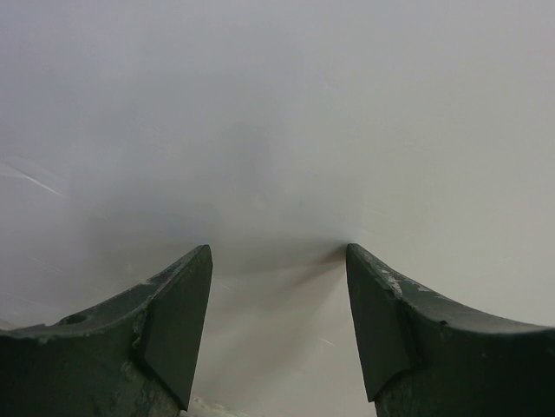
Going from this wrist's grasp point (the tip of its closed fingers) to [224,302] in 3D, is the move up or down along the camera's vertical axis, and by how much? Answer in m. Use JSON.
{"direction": "down", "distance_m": 0.029}

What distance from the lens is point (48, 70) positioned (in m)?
0.102

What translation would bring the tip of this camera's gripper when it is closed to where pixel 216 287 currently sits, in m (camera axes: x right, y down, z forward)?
(-0.030, 0.020, 0.015)

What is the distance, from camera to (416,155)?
0.375ft

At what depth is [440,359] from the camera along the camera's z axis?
2.41 inches

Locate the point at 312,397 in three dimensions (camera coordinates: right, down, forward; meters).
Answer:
(0.021, 0.133, 0.236)

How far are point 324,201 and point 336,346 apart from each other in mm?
104

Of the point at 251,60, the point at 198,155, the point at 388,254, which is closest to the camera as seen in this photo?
the point at 251,60

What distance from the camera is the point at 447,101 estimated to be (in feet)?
0.336

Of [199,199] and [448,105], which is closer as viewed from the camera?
[448,105]

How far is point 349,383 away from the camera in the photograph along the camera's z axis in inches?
8.74

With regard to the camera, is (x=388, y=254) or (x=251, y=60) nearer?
(x=251, y=60)

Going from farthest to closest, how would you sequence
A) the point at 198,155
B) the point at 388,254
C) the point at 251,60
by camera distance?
1. the point at 388,254
2. the point at 198,155
3. the point at 251,60

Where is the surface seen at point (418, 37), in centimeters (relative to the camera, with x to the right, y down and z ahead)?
(3.7, -4.7, 9.2)

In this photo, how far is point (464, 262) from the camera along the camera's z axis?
146 mm

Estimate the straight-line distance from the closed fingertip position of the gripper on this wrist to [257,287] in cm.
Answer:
2.4

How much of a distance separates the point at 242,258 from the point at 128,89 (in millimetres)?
80

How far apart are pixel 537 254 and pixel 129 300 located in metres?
0.157

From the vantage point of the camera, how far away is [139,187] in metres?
0.128

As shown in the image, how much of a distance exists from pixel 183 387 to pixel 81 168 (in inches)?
3.35

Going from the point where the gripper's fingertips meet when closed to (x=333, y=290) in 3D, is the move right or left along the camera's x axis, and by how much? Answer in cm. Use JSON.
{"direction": "right", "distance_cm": 2.6}

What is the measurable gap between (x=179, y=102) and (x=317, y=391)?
0.683 feet

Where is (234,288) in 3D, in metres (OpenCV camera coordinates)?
(-0.023, 0.039, 0.164)

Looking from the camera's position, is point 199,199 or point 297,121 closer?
point 297,121

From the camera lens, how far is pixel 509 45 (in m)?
0.092

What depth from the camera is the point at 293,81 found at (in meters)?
0.101

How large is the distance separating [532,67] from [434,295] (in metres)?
0.071
